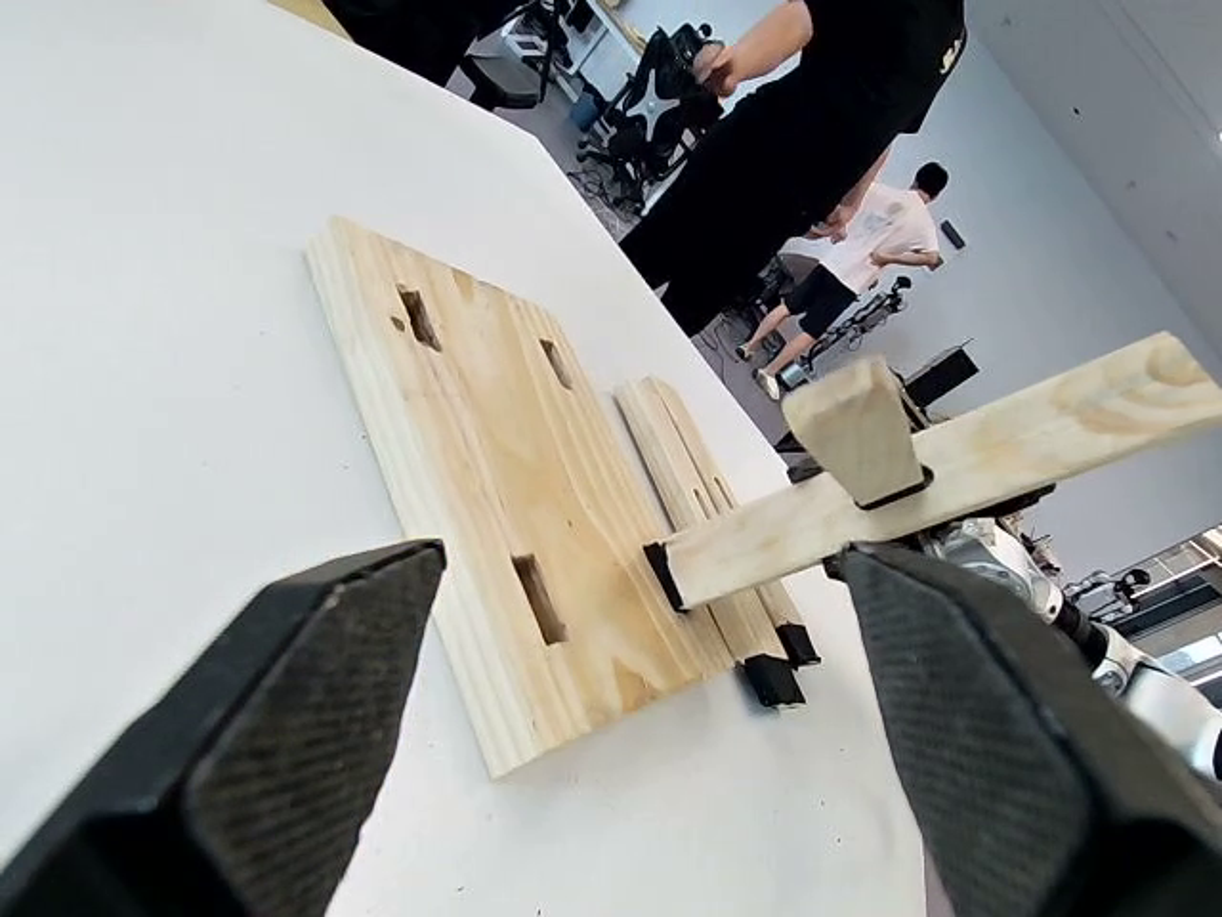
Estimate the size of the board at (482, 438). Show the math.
True size ~ 23.5 cm
Edge pixels: (390, 240), (613, 720)
Size in the image = sqrt((613 - 390)**2 + (720 - 240)**2) = 529 px
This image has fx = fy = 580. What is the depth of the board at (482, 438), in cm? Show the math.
Depth = focal length * true size / size in the image = 580 * 23.5 / 529 = 25.8 cm
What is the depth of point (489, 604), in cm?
20.0
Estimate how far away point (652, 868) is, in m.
0.22
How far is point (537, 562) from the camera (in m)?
0.23
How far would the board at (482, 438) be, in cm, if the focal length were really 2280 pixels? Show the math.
Depth = focal length * true size / size in the image = 2280 * 23.5 / 529 = 101.3 cm
